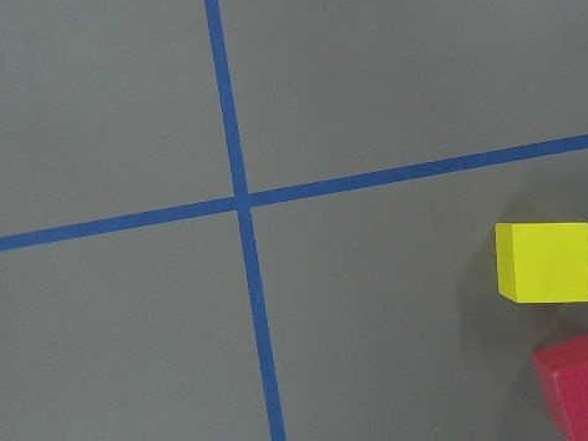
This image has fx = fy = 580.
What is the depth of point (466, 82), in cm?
42.7
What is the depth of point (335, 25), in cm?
43.3
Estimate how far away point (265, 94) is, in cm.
42.9
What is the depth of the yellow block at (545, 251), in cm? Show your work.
Physical size ≈ 4.8 cm
Edge pixels: (545, 223), (545, 302)
Apparent size = 302 − 223 = 79 px
Distance = focal length × physical size ÷ apparent size = 580 × 4.8 ÷ 79 = 35.2 cm
